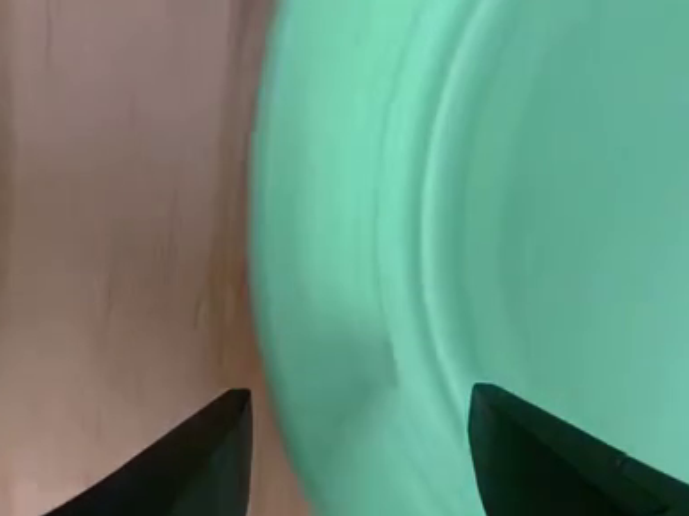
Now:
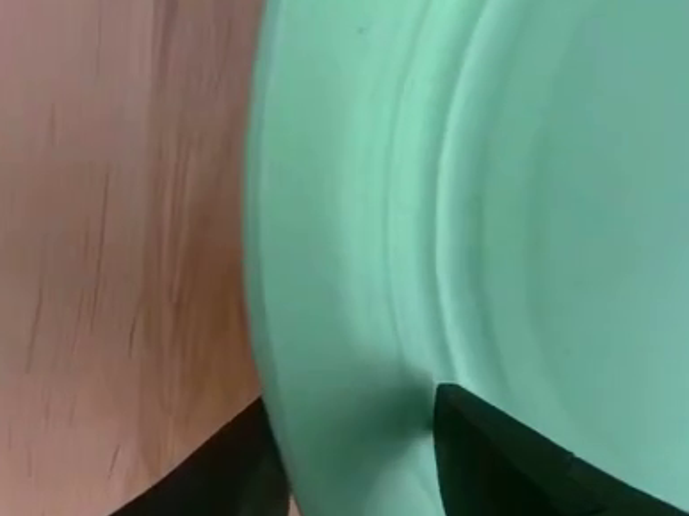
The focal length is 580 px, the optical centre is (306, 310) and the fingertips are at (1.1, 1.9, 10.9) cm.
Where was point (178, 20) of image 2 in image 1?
[252, 24]
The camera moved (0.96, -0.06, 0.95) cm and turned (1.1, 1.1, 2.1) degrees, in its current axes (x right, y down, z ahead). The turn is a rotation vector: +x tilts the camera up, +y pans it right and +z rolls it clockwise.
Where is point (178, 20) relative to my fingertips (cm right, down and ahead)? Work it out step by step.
In image 1: (252, 24)
Lens distortion: small
With the camera's turn undone = (252, 24) rotated by (-1.1, -1.1, -2.1) degrees = (231, 39)
Parallax in x = 231 − 178 = 53 px
Pixels from centre = 231 − 306 = -75 px
Depth = (focal length × move right − pixels from centre × move ahead) ÷ parallax = (580 × 0.96 − (-75) × 0.95) ÷ 53 = (556.8 − (-71.25)) ÷ 53 = 628.05 ÷ 53 = 11.8 cm
Right of the camera = (x − centre x) × depth ÷ focal length = (178 − 306) × 11.8 ÷ 580 = -2.6 cm
Down from the camera = (y − centre y) × depth ÷ focal length = (20 − 310) × 11.8 ÷ 580 = -5.9 cm
From the fingertips = (right, down, depth) − fingertips = (-2.6, -5.9, 11.8) − (1.1, 1.9, 10.9) = (-3.7, -7.8, 0.9) cm
If I closed now, would that point be between the fingertips? no
